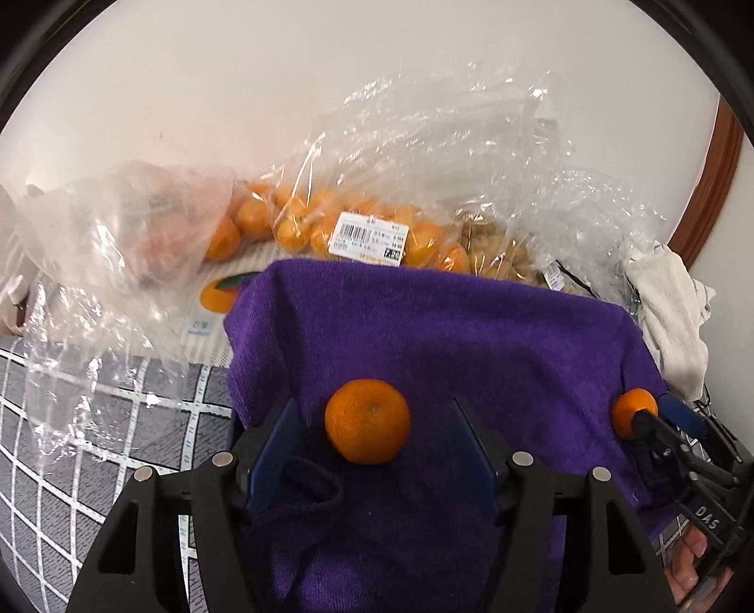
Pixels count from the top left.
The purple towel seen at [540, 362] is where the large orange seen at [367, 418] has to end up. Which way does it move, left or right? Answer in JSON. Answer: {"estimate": "right"}
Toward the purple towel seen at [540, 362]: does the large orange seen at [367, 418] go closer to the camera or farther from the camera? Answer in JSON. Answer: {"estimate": "farther"}
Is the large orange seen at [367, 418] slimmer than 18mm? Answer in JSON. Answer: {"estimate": false}
